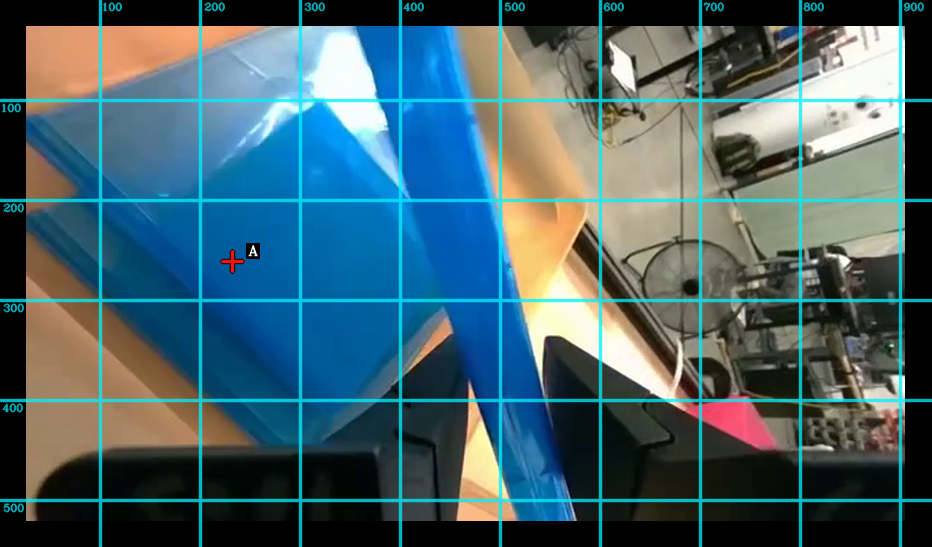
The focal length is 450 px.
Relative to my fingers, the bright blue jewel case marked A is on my left.
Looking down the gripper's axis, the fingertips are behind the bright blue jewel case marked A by 1.9 inches.
